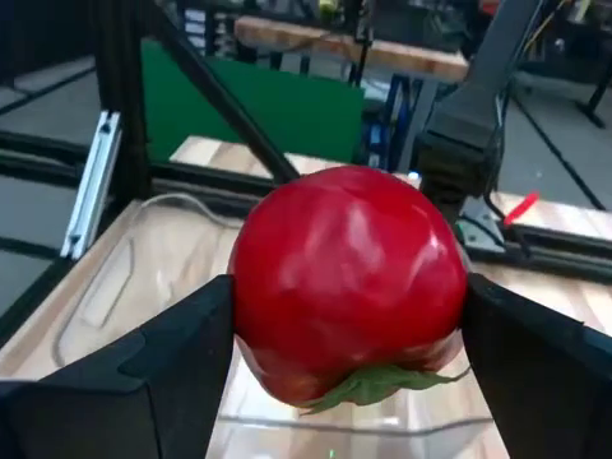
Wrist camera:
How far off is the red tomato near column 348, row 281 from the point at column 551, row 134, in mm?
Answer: It comes to 3809 mm.
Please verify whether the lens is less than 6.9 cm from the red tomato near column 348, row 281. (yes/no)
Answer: no
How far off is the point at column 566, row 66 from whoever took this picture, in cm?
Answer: About 396.1 cm from the camera.
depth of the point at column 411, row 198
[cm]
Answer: Roughly 10.4 cm from the viewpoint.
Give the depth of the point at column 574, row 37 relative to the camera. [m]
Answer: Around 3.802 m.
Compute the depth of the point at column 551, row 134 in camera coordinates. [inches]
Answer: Roughly 128.2 in.
